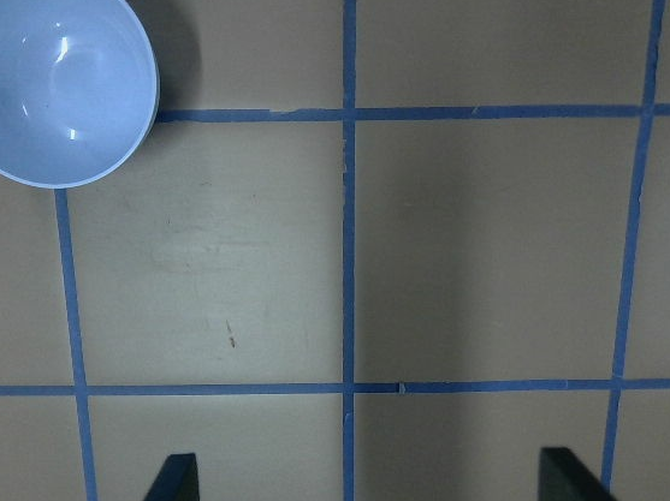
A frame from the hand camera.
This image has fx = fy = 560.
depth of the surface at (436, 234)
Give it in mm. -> 485
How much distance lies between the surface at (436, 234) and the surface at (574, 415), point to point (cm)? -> 22.2
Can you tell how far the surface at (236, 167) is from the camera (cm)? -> 46.8
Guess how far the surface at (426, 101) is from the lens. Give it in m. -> 0.457
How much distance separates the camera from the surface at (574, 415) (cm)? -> 52.9
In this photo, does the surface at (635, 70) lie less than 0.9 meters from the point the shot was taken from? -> yes
